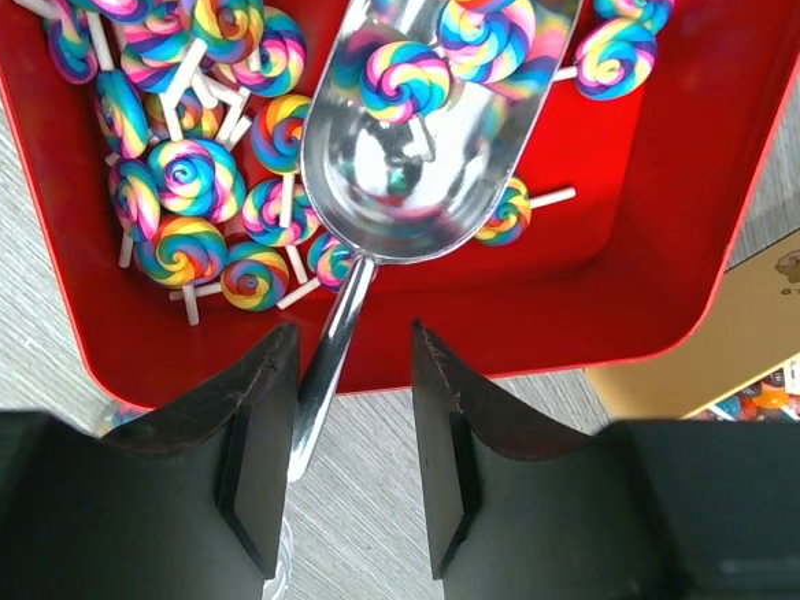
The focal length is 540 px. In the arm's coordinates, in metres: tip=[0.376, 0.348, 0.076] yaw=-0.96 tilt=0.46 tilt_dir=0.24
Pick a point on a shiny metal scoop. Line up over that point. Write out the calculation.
Shiny metal scoop: at (403, 208)
Spot straight below the gripper: (333, 266)
Error right in the picture ≈ 0.017 m
Error up in the picture ≈ 0.031 m
Picture right, in the arm's axes = (cos(yaw), sin(yaw)) = (cos(-0.96), sin(-0.96)) = (0.574, -0.819)
Picture up, in the arm's axes = (-sin(yaw), cos(yaw)) = (0.819, 0.574)
Move = error right × picture right + error up × picture up = 0.017 × (0.574, -0.819) + 0.031 × (0.819, 0.574) = (0.035, 0.004) m
New position = tip + move = (0.376, 0.348) + (0.035, 0.004) = (0.411, 0.352) m
Distance to move = √(0.035² + 0.004²) = 0.035 m
Lined up before moving (within 0.02 m)? 0.035 ≥ 0.02, so no
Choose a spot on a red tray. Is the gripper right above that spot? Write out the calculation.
Red tray: at (610, 278)
Spot straight below the gripper: (333, 266)
Error right in the picture ≈ 0.105 m
Error up in the picture ≈ -0.009 m
Picture right, in the arm's axes = (cos(yaw), sin(yaw)) = (cos(-0.96), sin(-0.96)) = (0.574, -0.819)
Picture up, in the arm's axes = (-sin(yaw), cos(yaw)) = (0.819, 0.574)
Move = error right × picture right + error up × picture up = 0.105 × (0.574, -0.819) + (-0.009) × (0.819, 0.574) = (0.053, -0.091) m
New position = tip + move = (0.376, 0.348) + (0.053, -0.091) = (0.429, 0.257) m
Distance to move = √(0.053² + (-0.091)²) = 0.105 m
Lined up (within 0.02 m)? 0.105 ≥ 0.02, so no
